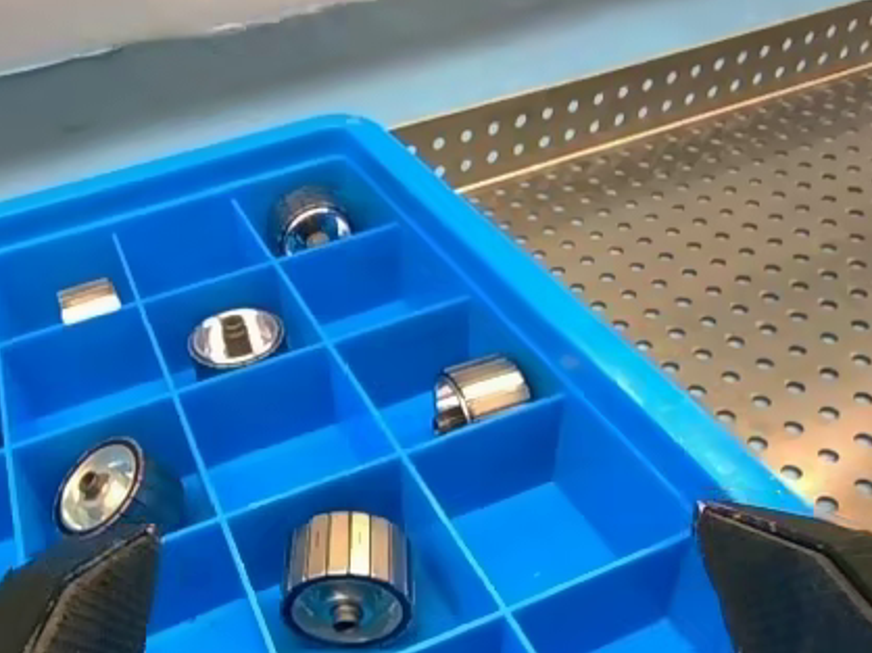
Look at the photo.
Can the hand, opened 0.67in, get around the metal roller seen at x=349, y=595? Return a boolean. false
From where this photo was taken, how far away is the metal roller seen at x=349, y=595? about 19.7cm
